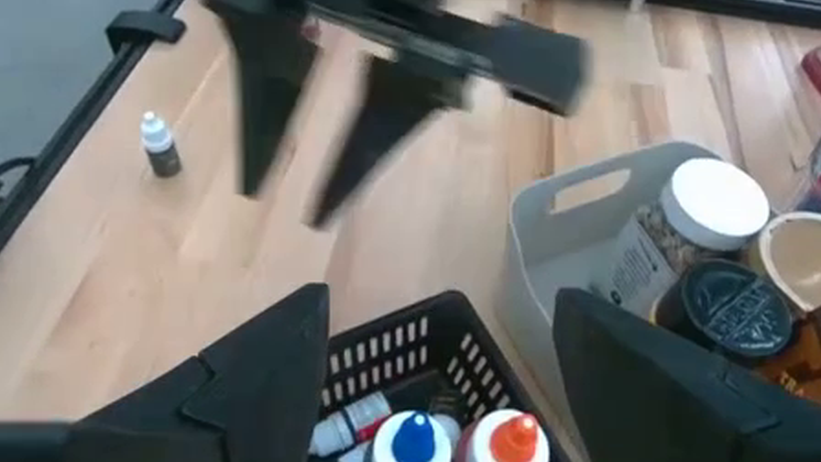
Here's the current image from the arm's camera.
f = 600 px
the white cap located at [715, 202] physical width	4.3 cm.
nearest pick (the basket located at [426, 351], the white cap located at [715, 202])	The white cap.
